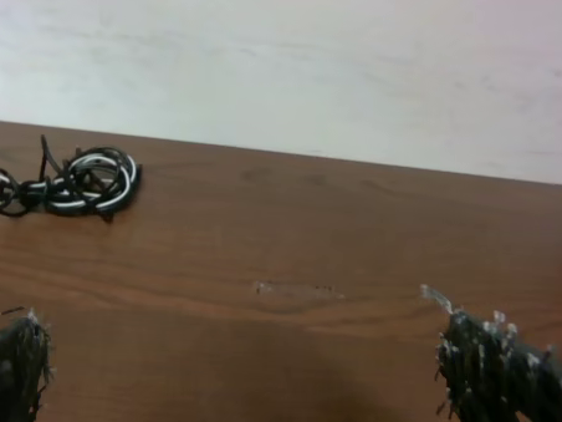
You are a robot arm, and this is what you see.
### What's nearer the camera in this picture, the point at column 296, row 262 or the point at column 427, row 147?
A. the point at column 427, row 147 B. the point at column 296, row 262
B

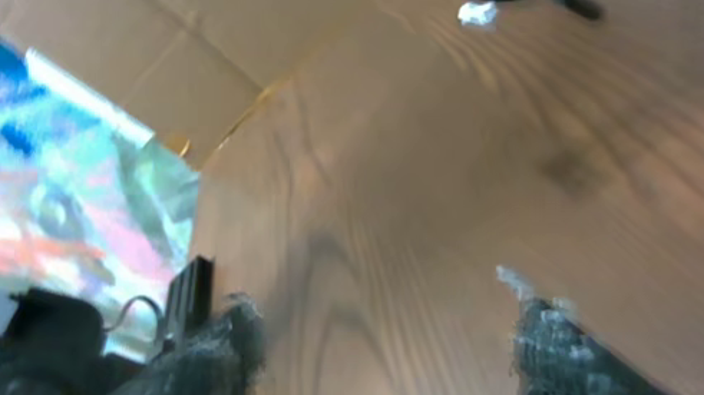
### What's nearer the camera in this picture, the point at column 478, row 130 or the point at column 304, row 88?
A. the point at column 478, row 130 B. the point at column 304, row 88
A

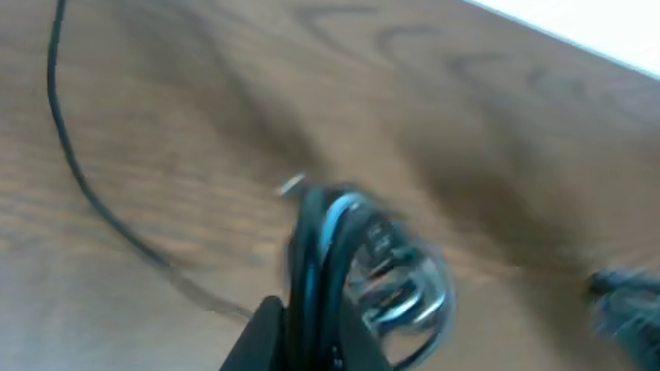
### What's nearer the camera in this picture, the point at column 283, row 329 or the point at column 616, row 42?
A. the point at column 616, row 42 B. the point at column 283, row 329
B

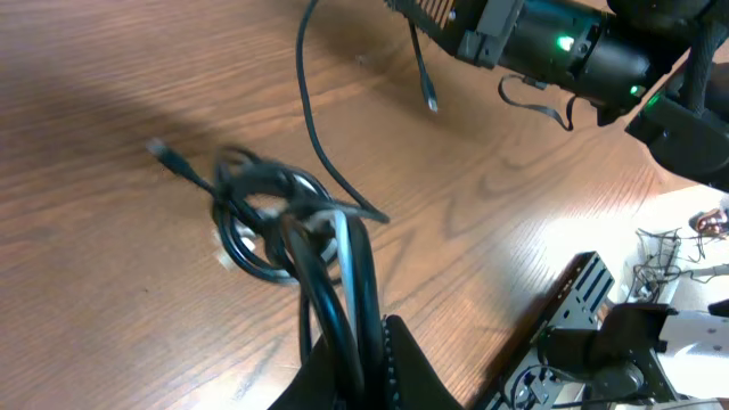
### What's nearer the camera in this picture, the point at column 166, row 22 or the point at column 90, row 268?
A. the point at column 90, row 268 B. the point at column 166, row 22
A

